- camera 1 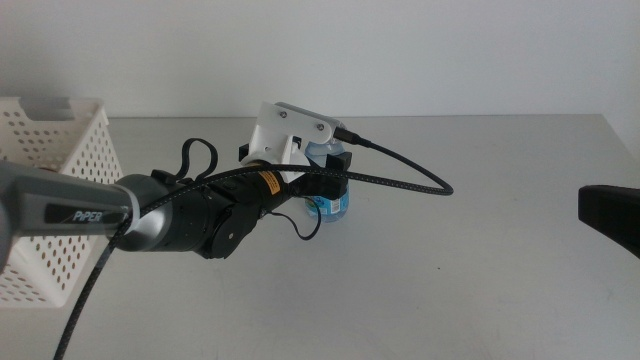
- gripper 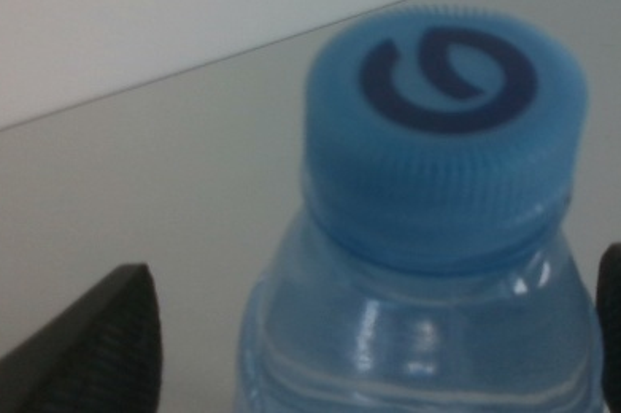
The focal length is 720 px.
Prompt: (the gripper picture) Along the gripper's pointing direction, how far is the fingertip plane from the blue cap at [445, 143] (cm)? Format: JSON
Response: {"estimate_cm": 22.2}

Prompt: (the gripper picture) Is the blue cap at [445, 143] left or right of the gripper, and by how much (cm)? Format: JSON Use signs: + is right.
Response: {"right_cm": 3.9}

